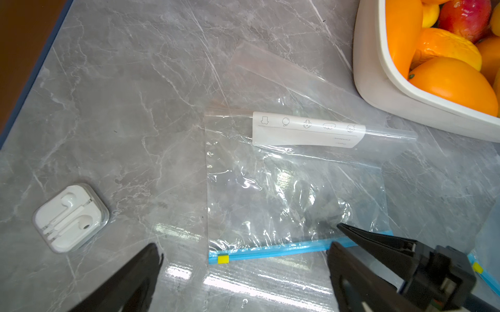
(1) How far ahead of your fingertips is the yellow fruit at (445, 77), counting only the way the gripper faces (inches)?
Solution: 7.4 in
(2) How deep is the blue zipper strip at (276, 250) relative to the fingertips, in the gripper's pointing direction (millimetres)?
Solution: 92 mm
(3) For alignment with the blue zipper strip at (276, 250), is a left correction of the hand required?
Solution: No
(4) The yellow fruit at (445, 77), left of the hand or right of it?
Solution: Right
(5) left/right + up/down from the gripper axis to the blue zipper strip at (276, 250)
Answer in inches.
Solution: Right 1.7 in; down 5.0 in
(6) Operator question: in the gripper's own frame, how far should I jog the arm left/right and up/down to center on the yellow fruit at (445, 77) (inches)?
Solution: Right 10.5 in; up 2.7 in
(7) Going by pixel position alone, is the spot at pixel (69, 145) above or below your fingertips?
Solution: Above
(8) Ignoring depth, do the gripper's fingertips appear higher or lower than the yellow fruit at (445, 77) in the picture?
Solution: Lower
